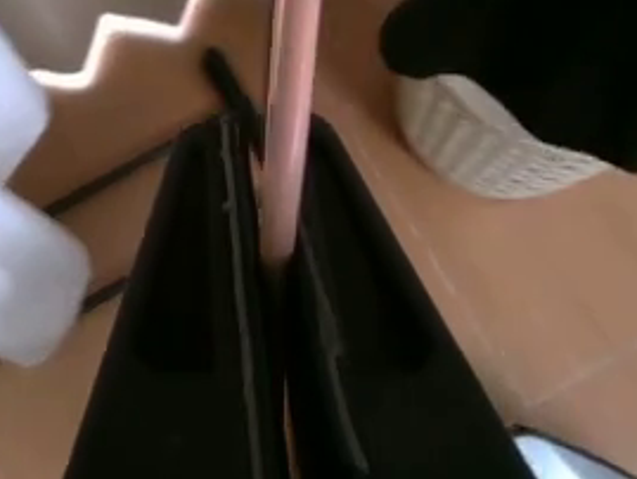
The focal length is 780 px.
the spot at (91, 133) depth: 123 cm.
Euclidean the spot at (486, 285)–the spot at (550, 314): 10 cm.
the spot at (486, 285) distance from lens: 124 cm.
